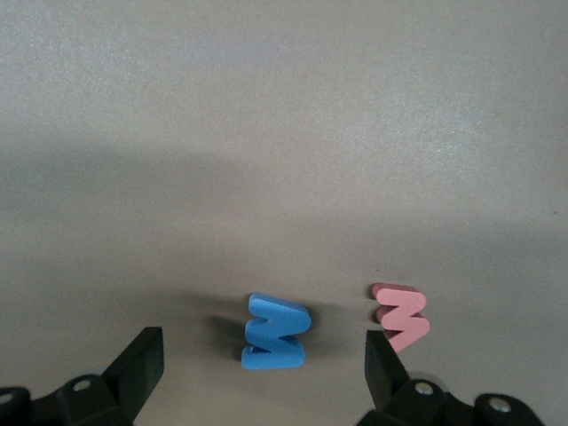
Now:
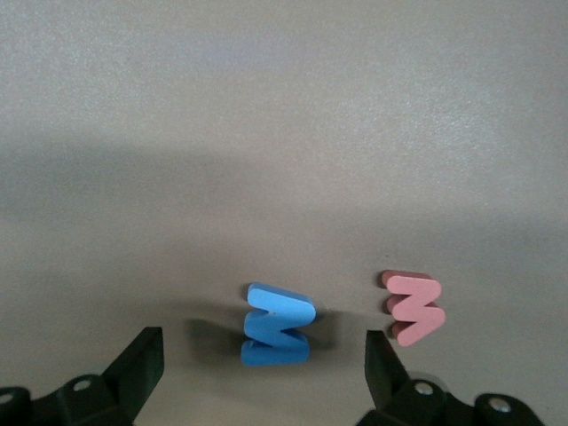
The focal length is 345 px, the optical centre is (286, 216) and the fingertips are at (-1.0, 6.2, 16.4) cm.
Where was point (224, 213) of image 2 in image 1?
[222, 219]
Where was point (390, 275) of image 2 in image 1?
[380, 288]
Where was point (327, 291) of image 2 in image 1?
[321, 301]
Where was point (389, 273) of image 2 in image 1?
[378, 286]
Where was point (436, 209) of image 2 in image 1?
[422, 227]
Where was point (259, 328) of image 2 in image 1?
[259, 334]
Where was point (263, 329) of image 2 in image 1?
[262, 336]
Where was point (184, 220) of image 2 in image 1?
[181, 224]
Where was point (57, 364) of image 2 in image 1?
[57, 362]
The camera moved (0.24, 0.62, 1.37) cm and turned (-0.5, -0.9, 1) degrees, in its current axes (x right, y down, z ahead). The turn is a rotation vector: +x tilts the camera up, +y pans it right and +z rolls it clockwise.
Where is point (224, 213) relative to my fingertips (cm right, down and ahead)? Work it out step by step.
In image 1: (222, 219)
Lens distortion: small
With the camera's turn undone = (222, 219) rotated by (0.5, 0.9, -1) degrees = (228, 217)
Disparity in x = 228 − 224 = 4 px, too small to triangulate
Depth by eye ≈ 15.2 cm
Right of the camera = (x − centre x) × depth ÷ focal length = (224 − 286) × 15.2 ÷ 345 = -2.7 cm
Down from the camera = (y − centre y) × depth ÷ focal length = (213 − 216) × 15.2 ÷ 345 = -0.1 cm
Offset = (right, down, depth) − fingertips = (-2.7, -0.1, 15.2) − (-1.0, 6.2, 16.4) = (-1.7, -6.3, -1.2) cm
Between the fingers? no
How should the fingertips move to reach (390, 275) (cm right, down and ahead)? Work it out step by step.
In image 1: (380, 288)
Lens distortion: small
With the camera's turn undone = (380, 288) rotated by (0.5, 0.9, -1) degrees = (387, 283)
Disparity in y = 283 − 275 = 8 px, too small to triangulate
Depth by eye ≈ 15.5 cm
Right of the camera = (x − centre x) × depth ÷ focal length = (390 − 286) × 15.5 ÷ 345 = 4.7 cm
Down from the camera = (y − centre y) × depth ÷ focal length = (275 − 216) × 15.5 ÷ 345 = 2.7 cm
Offset = (right, down, depth) − fingertips = (4.7, 2.7, 15.5) − (-1.0, 6.2, 16.4) = (5.7, -3.5, -0.9) cm
Between the fingers? no
